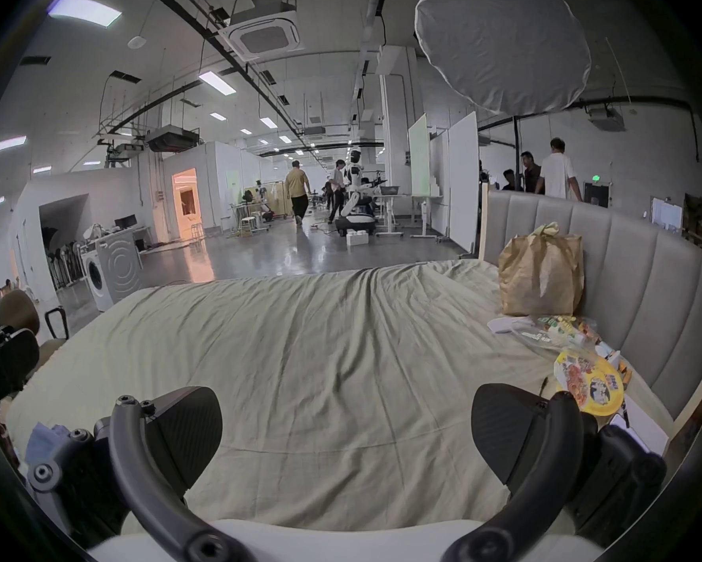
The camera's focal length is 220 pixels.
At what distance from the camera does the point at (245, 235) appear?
roughly 5072 mm
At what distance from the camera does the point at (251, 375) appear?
roughly 421 mm
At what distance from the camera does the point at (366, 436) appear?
roughly 298 mm
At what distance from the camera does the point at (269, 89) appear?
roughly 4486 mm
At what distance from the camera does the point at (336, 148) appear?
roughly 6271 mm
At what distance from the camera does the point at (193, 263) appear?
roughly 3428 mm
